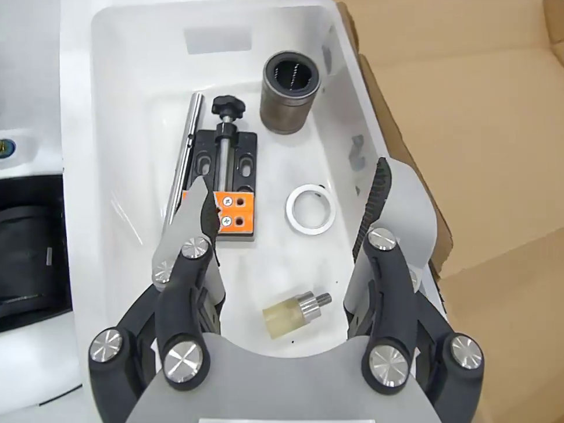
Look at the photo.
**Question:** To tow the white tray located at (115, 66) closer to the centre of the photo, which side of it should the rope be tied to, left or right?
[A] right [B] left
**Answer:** A

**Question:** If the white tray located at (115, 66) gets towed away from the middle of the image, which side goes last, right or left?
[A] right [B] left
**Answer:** A

